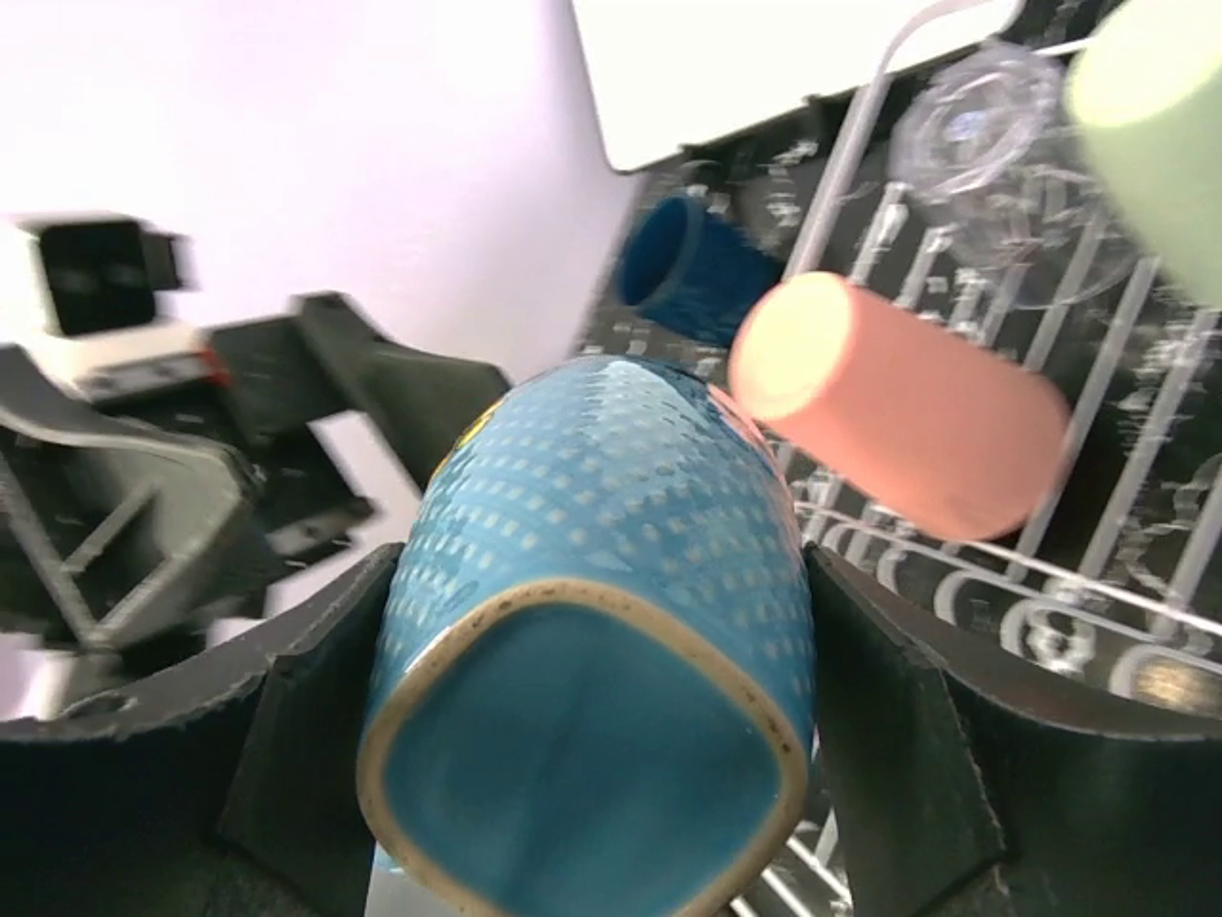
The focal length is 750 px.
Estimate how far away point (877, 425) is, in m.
0.273
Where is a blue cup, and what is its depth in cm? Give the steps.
Position in the image: (694, 276)
Endpoints: (658, 323), (729, 224)
Apparent size = √((729 − 658)² + (323 − 224)²) = 122 px
Real size ≈ 8.3 cm
Distance = focal length × real size ÷ apparent size = 750 × 8.3 ÷ 122 = 51.0 cm
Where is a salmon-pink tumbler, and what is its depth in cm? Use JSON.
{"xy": [944, 430], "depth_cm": 28.2}
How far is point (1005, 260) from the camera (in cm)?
32.6
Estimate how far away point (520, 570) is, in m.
0.088
